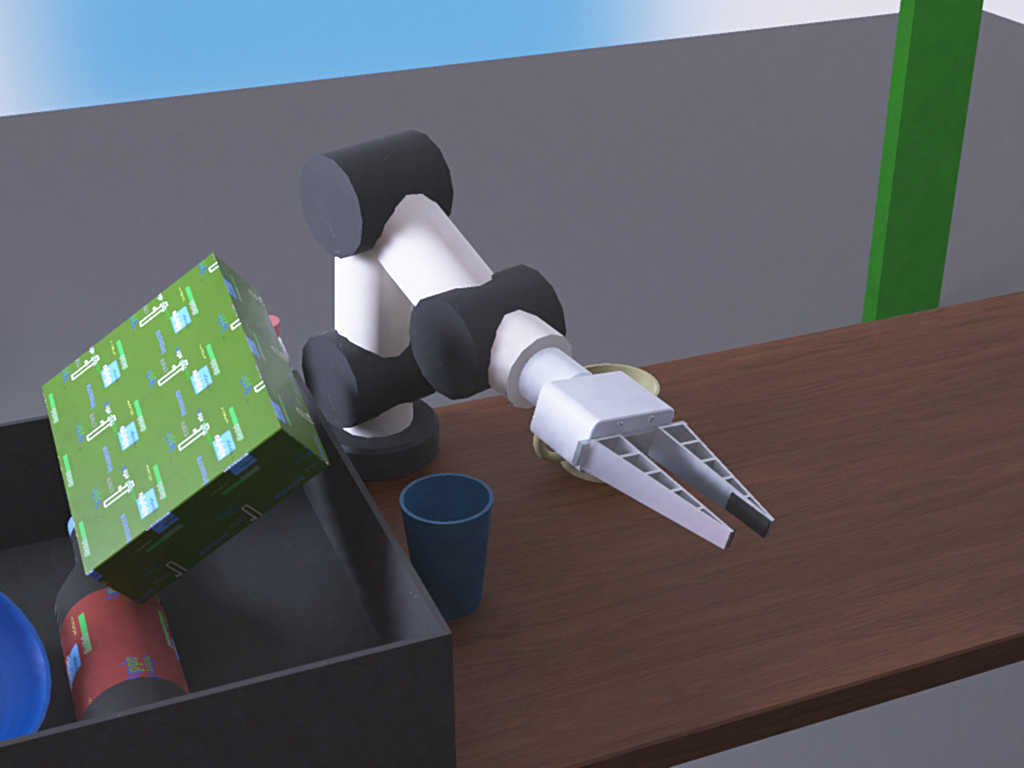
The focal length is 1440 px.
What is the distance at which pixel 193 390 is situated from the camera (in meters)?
1.037

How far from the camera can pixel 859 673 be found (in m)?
1.082

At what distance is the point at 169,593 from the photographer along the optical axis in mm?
1170

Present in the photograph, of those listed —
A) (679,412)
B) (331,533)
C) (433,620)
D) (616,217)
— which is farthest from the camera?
(616,217)

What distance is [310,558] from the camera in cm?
121.2

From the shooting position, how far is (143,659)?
3.213 ft

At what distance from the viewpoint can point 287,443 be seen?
0.985m

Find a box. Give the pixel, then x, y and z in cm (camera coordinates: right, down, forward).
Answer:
(179, 431), at (-23.6, 3.4, 102.3)

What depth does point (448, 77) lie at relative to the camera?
577.5cm

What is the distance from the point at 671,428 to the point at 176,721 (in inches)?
17.21

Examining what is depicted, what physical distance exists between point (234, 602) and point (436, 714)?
0.875 feet

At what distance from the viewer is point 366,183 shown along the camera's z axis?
118.0 cm

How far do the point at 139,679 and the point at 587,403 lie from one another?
377 millimetres

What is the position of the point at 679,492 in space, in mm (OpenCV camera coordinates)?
(120, 78, 1033)

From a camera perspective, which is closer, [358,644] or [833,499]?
[358,644]

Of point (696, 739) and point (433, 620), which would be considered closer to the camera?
point (433, 620)

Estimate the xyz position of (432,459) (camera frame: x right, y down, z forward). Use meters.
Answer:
(-0.074, 0.071, 1.348)

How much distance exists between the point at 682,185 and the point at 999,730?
2599 mm
